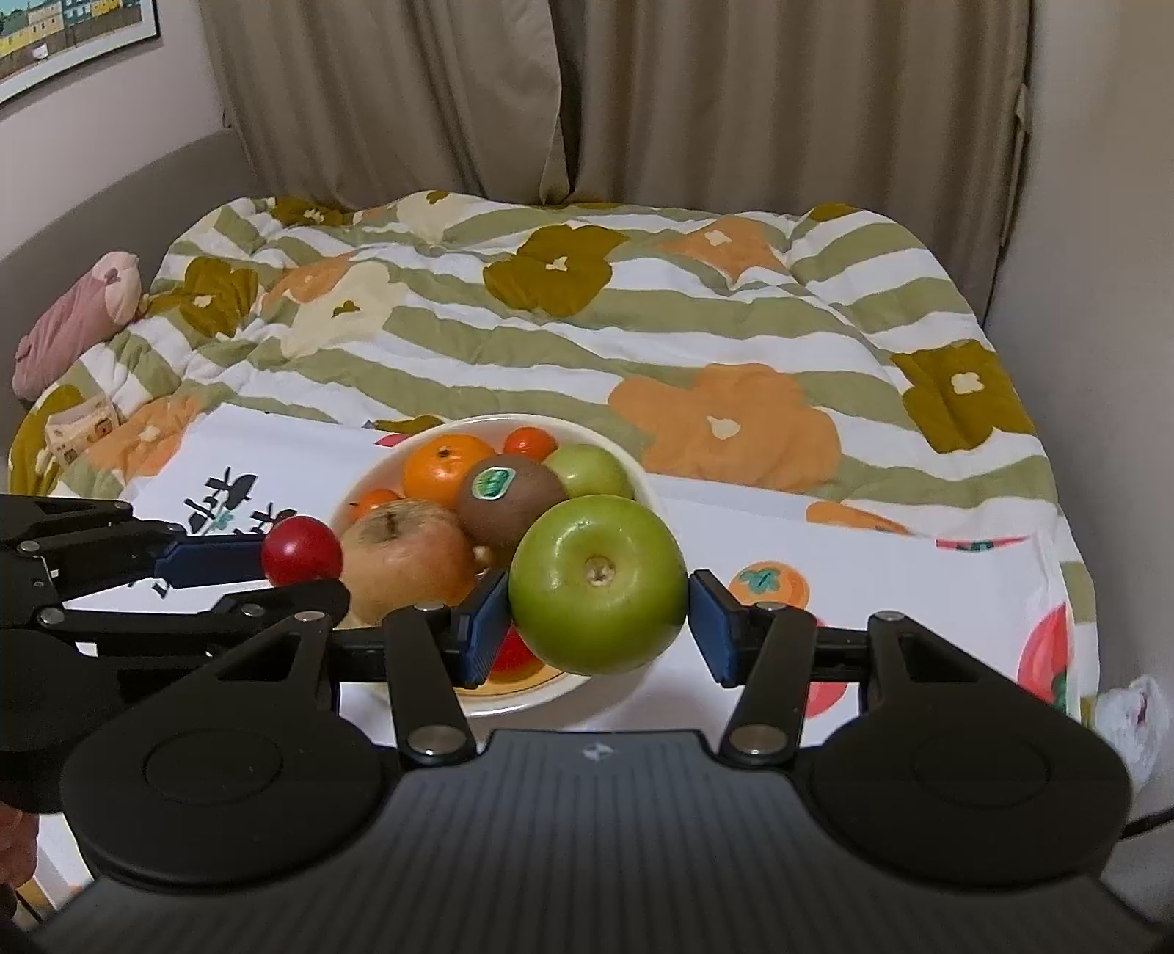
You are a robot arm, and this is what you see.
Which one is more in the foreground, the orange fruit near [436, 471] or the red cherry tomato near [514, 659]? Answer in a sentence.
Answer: In the depth comparison of the orange fruit near [436, 471] and the red cherry tomato near [514, 659], the closer one is the red cherry tomato.
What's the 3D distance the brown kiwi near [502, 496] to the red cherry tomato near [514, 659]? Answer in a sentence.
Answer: As the crow flies, the brown kiwi near [502, 496] to the red cherry tomato near [514, 659] is 78mm.
